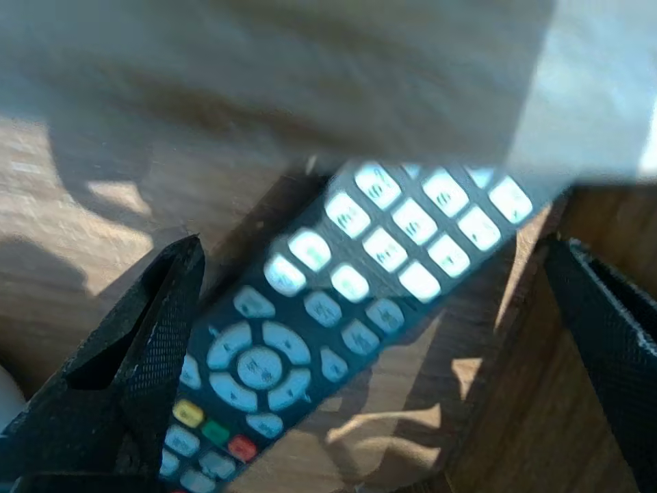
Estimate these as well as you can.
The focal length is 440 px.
Query: Distance from pixel (71, 237) to the black remote control at (318, 300)? (in mm) A rough figure will do.
Result: 74 mm
Query: Tell me the distance from the camera to the black remote control at (318, 300). (in mm) A rough figure will do.
Result: 118 mm
Query: Pick the nearer of pixel (627, 389) and pixel (417, 309).
Result: pixel (627, 389)
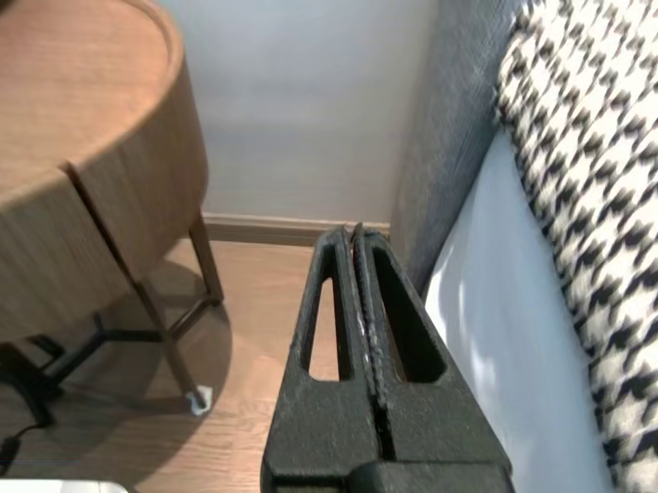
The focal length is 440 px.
Query: Distance from pixel (156, 423) to pixel (172, 233)? (in mm) A rough figure will do.
Result: 468 mm
Query: Tell me the distance from the camera to pixel (101, 191). (in mm) A rough figure will do.
Result: 332 mm
Query: Pick the nearer of pixel (597, 252) and pixel (156, 423).
Result: pixel (597, 252)
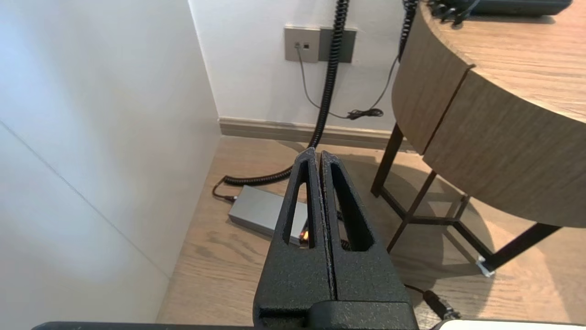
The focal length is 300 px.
Query: Distance from the grey power adapter at (261, 212) to pixel (267, 77)? (in mm) A rough figure will do.
Result: 371 mm
Query: Tell me the distance from the camera to pixel (244, 217). (in mm) A rough figure will do.
Result: 779 mm
Query: Pick the nearer of the grey power adapter at (261, 212) and pixel (82, 261).
Result: pixel (82, 261)
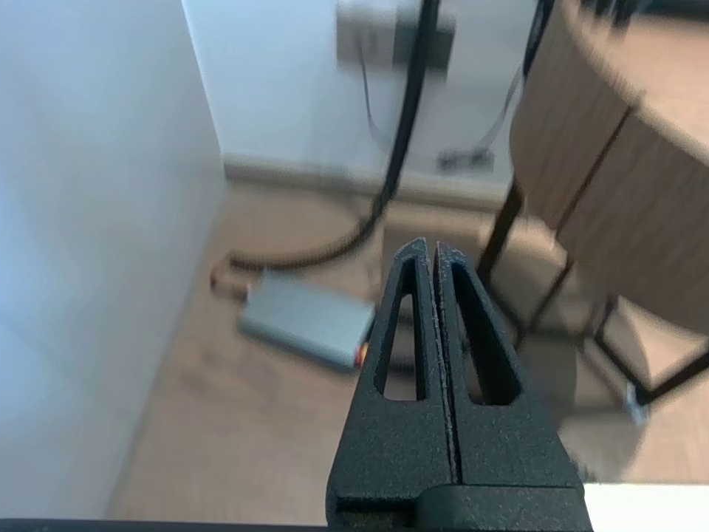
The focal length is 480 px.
Query: Distance from the grey power adapter at (306, 320) to pixel (176, 353)? (in mm) A rough figure will do.
Result: 220 mm
Query: Tell me the distance from the camera to pixel (272, 399). (in mm) A rough figure will do.
Result: 755 mm
Query: Pick the nearer of pixel (149, 387) and pixel (224, 246).
Result: pixel (149, 387)
